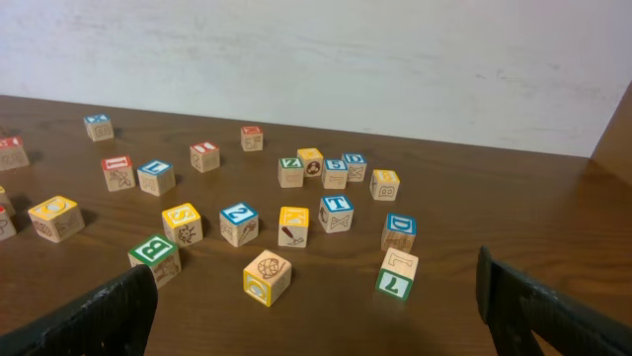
From which side should air be blown at the yellow block near (57,204) to move it away from the photo's middle, left or right?
right
If the yellow block near (57,204) slid into the wooden block near (269,270), which way would the wooden block near (269,270) get knocked from the camera's view, left or right?
right
